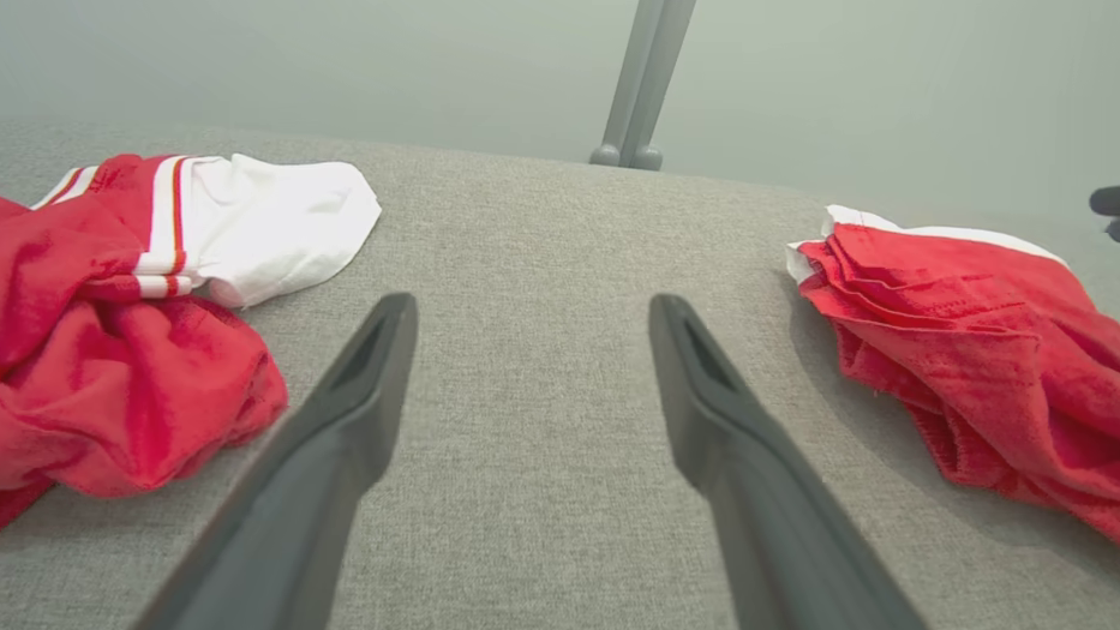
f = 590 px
The distance of the garment located at column 976, row 334 from the white sleeve located at column 277, row 220 is about 11.2 in.
Looking through the camera, the garment located at column 976, row 334 is about 8.5 in away.
The white sleeve located at column 277, row 220 measures 3.5 in across.
